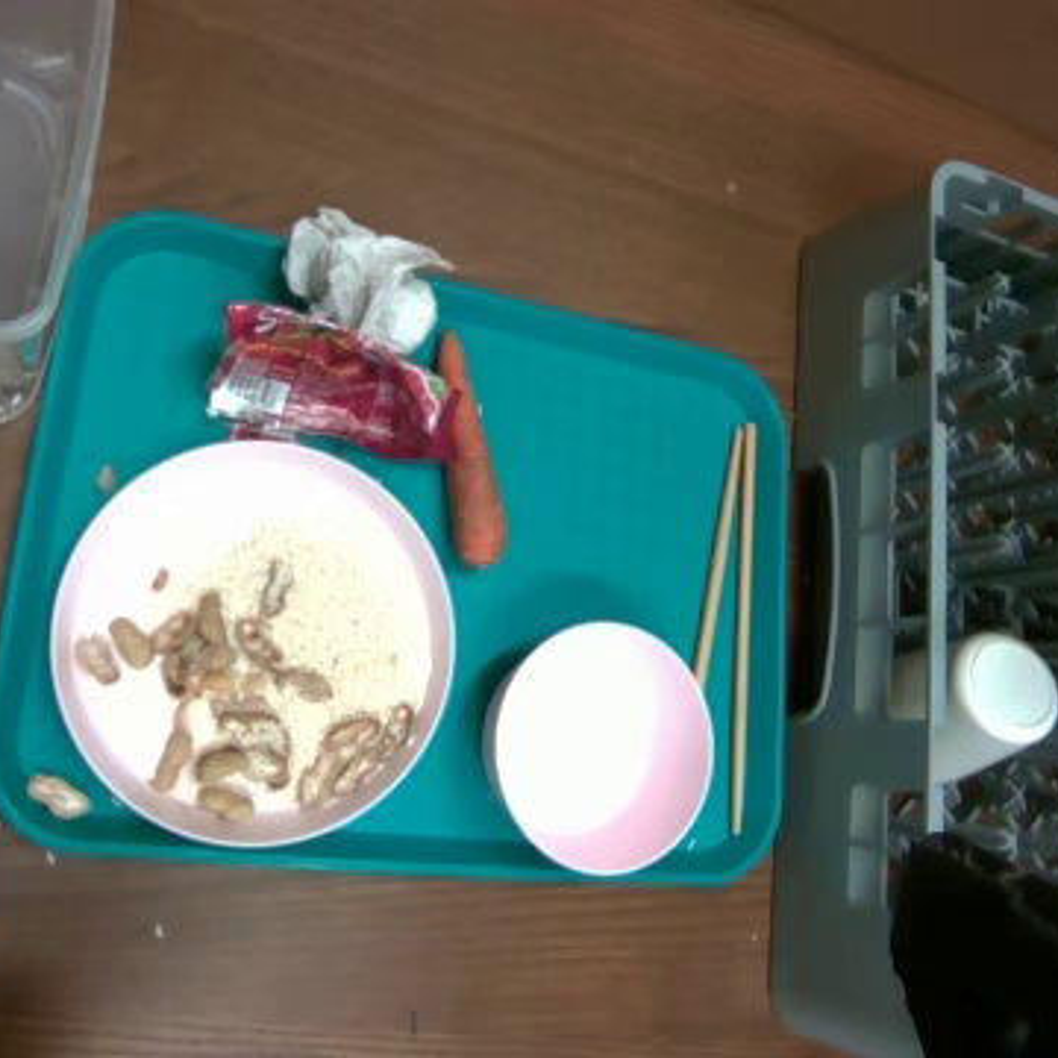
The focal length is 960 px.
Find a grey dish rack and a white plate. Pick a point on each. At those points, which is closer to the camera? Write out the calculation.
Grey dish rack: at (1033, 351), depth ≈ 63.4 cm
White plate: at (221, 489), depth ≈ 45.3 cm
Depths: 45.3 < 63.4
Closer: white plate
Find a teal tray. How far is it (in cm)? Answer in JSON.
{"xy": [612, 401], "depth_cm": 55.6}
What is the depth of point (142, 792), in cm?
42.2
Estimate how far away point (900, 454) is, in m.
0.524
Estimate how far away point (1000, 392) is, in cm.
62.3
